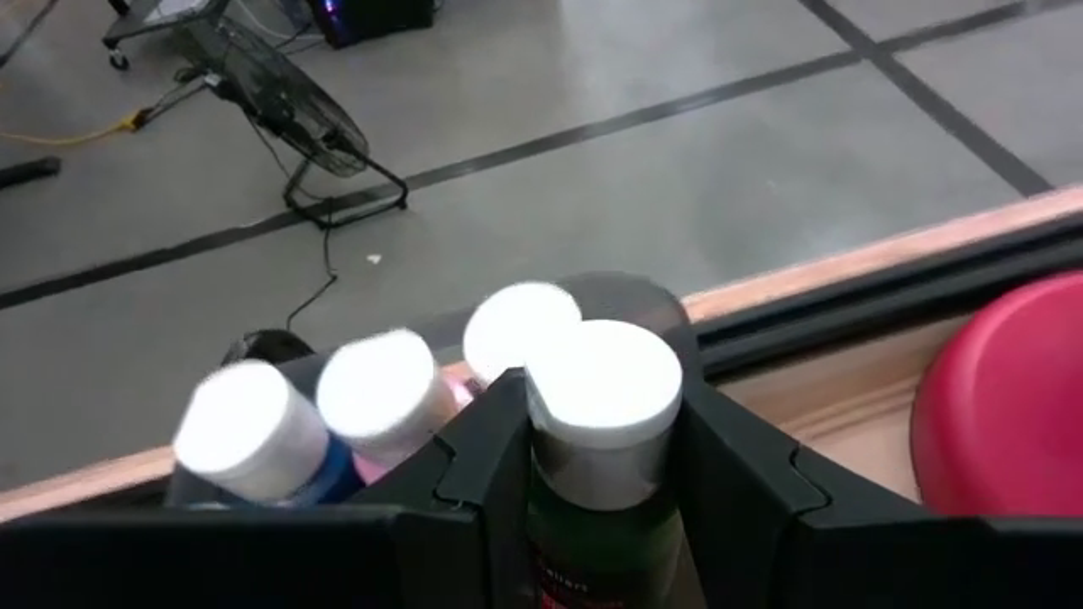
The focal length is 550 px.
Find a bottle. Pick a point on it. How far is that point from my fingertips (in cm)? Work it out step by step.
Where the fingertips would meet: at (596, 405), depth ~ 11.0 cm
Bottle: at (384, 396), depth ~ 11.6 cm
Forward = object depth - fingertip depth = 11.6 - 11.0 = 0.6 cm
Right of the fingertips ~ -4.4 cm
Down from the fingertips ~ -0.1 cm
Total distance = sqrt(forward**2 + right**2 + down**2) = sqrt(0.6**2 + (-4.4)**2 + (-0.1)**2) = 4.4 cm
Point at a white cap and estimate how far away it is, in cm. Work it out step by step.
Location: (249, 442)
Opposite edges: (191, 397), (318, 464)
Apparent size = sqrt((318 - 191)**2 + (464 - 397)**2) = 144 px
Real size ~ 3.2 cm
Depth = focal length * real size / apparent size = 550 * 3.2 / 144 = 12.2 cm
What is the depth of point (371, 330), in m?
1.385
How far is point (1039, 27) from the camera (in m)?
1.616
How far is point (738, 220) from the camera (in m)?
1.379
